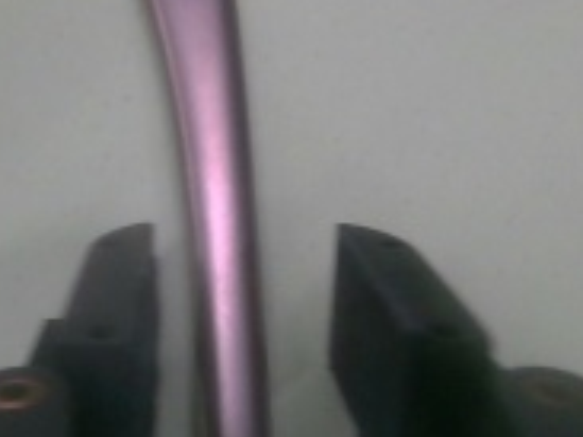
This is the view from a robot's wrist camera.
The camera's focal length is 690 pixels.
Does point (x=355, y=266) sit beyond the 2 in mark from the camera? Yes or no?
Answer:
yes
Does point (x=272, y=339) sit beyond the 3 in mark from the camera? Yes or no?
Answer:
yes
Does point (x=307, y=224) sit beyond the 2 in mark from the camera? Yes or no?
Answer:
yes
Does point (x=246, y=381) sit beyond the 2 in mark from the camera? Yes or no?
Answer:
yes
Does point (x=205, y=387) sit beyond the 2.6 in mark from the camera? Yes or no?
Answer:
yes
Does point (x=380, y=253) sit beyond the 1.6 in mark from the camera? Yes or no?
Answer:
yes
